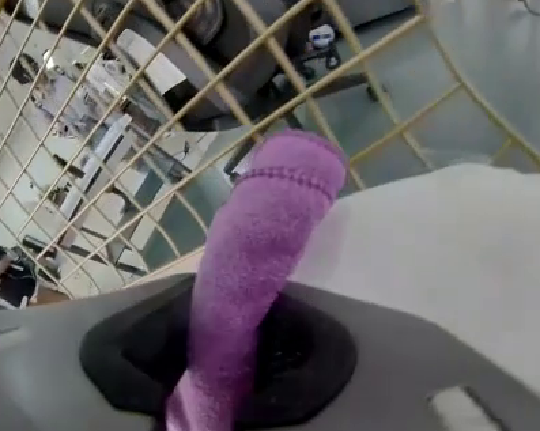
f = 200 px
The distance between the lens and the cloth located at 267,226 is 73 millimetres.
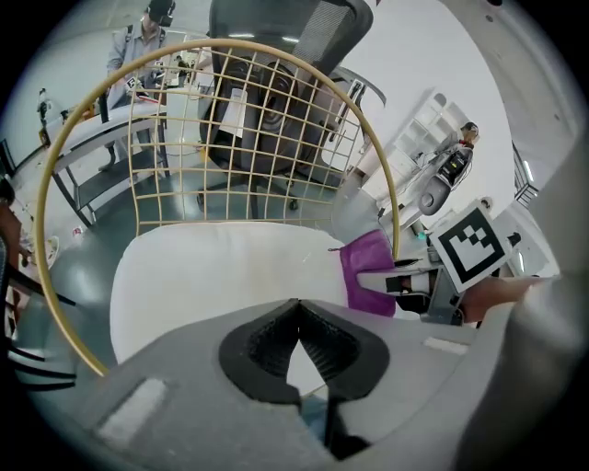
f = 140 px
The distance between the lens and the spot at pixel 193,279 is 157 millimetres.
